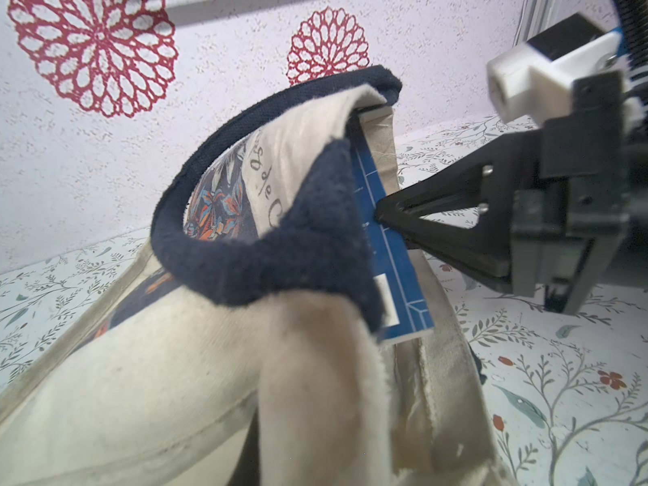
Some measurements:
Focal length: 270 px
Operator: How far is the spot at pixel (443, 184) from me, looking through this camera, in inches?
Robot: 6.3 inches
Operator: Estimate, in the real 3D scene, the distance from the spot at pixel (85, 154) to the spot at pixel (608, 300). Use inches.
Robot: 27.5 inches
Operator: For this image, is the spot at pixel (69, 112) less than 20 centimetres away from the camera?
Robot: nope
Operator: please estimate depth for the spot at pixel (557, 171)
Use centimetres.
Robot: 11.9 centimetres
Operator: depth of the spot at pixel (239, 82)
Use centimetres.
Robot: 46.9 centimetres
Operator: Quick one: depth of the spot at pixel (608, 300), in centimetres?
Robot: 27.1 centimetres
